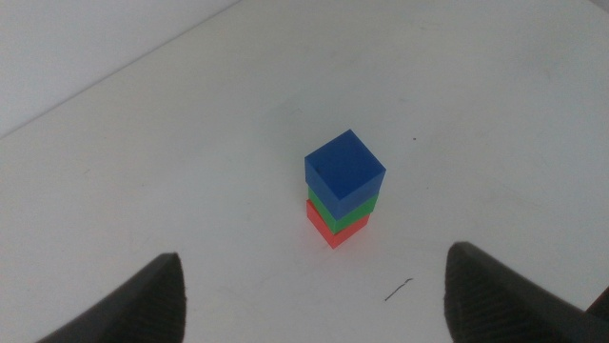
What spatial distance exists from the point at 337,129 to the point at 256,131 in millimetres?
108

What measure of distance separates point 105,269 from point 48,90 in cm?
25.0

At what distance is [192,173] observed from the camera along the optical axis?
1.776 ft

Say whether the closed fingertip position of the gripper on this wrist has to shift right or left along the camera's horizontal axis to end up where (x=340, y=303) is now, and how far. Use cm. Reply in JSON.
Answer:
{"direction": "right", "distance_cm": 3.4}

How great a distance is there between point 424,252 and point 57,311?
40.2 centimetres

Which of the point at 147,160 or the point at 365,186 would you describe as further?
the point at 147,160

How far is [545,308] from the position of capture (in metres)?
0.081

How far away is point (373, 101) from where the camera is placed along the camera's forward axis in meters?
0.583

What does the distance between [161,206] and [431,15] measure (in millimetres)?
478

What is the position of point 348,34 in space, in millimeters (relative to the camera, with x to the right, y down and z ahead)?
(67, -205, 647)

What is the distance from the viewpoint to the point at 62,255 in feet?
1.619

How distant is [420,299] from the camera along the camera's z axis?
17.86 inches

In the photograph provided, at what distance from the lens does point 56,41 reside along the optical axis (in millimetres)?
519

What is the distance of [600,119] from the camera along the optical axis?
1.780 feet

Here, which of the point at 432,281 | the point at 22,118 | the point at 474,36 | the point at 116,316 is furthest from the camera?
the point at 474,36

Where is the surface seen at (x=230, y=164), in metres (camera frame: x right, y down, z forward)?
(-0.093, -0.009, 0.548)

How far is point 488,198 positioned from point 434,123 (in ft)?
0.386

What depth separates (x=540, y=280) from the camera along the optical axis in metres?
0.459

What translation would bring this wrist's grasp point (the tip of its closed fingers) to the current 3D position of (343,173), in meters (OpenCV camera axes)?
(0.030, -0.029, 0.248)

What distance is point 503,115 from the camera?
0.554 metres

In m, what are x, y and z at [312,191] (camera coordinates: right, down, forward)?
(0.008, 0.018, 0.408)

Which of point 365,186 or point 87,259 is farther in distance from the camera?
point 87,259

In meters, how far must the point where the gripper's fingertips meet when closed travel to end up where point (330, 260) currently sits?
0.365

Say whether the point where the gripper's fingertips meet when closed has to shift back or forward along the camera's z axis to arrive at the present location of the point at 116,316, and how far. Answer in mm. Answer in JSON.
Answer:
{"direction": "back", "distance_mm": 34}

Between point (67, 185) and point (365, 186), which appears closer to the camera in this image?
point (365, 186)

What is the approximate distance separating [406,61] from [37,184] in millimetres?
513

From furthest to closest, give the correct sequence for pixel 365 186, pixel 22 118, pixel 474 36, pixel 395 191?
pixel 474 36 → pixel 22 118 → pixel 395 191 → pixel 365 186
